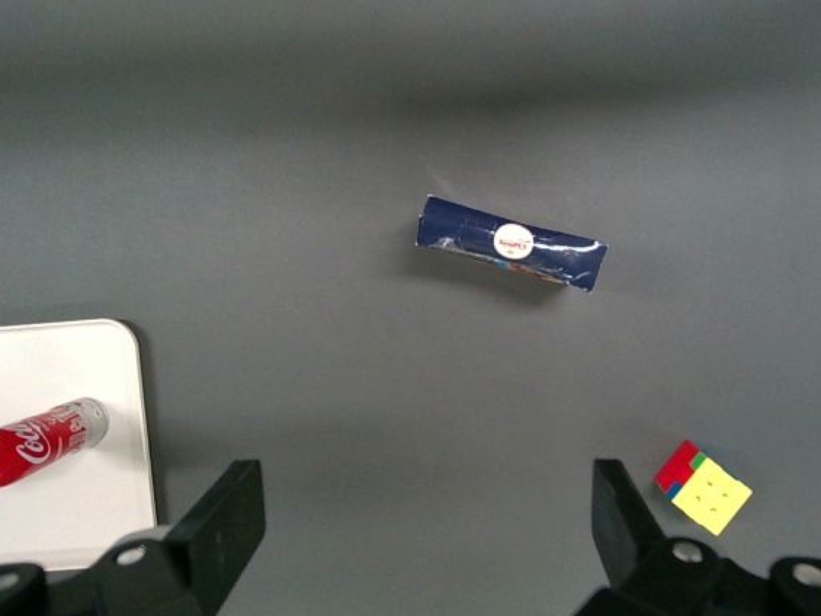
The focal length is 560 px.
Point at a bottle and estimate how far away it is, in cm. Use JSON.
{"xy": [37, 442], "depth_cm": 51.0}
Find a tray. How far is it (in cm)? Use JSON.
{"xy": [89, 512], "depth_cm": 60.6}
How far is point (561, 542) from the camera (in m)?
0.60
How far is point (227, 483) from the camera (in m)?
0.13
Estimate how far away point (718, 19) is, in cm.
57.5
